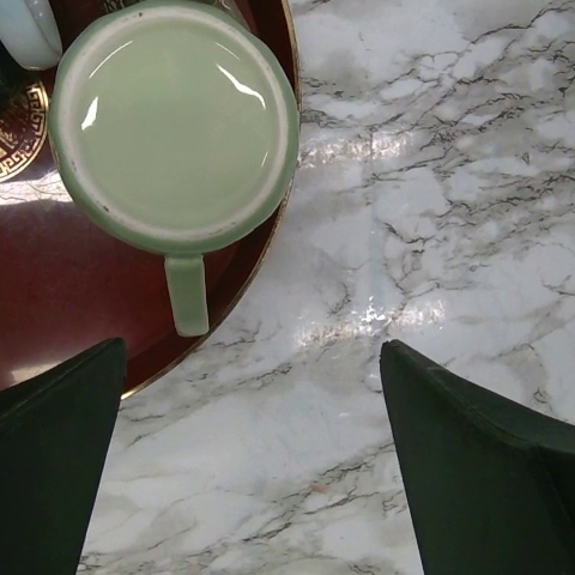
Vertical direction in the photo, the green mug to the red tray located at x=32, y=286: down.
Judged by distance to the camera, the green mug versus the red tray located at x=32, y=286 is closer.
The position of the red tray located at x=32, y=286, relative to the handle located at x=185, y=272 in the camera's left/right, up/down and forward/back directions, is 87 mm left, 4 mm down and 62 mm forward.
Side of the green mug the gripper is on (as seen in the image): right
